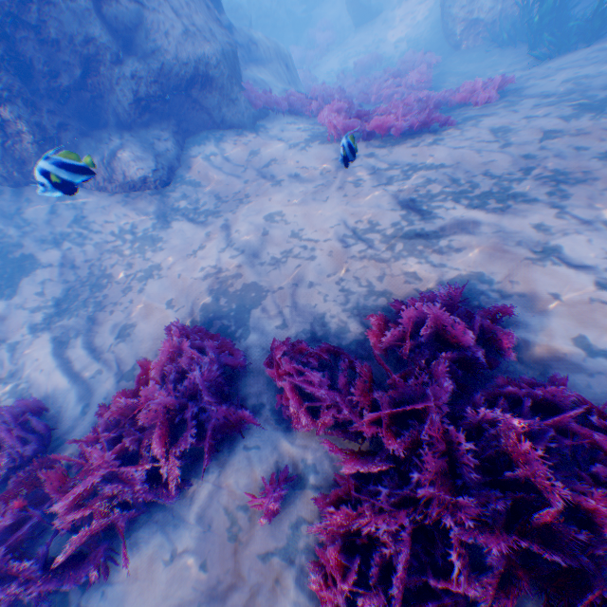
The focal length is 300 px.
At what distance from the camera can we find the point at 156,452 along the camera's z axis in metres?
2.79

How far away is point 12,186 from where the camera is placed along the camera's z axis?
23.3ft

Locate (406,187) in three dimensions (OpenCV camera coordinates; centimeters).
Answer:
(174, -196, 513)

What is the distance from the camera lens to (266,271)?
478 centimetres

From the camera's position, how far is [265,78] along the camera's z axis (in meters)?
10.6

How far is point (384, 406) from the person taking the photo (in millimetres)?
2600

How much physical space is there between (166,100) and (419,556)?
9694 mm

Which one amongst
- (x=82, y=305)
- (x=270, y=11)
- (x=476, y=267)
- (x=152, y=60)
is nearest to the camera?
(x=476, y=267)

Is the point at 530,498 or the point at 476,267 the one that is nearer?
the point at 530,498

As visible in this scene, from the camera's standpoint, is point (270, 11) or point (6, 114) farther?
point (270, 11)

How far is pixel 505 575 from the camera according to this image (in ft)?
6.91

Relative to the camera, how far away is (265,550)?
257 cm

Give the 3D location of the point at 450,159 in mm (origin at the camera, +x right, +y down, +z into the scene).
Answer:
(2591, -2524, 5332)

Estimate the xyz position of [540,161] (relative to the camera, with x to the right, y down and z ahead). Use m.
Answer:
(3.62, -2.17, 4.65)

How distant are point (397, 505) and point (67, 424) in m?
4.19

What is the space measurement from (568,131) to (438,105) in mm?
3688

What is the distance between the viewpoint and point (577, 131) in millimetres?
4934

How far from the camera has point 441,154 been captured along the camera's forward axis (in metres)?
5.54

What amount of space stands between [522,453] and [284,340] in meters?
2.45

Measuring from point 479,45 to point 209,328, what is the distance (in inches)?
589

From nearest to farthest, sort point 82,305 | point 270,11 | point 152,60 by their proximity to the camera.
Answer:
point 82,305
point 152,60
point 270,11

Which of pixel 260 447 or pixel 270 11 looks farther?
pixel 270 11

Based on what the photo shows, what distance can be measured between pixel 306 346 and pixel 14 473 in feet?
12.2
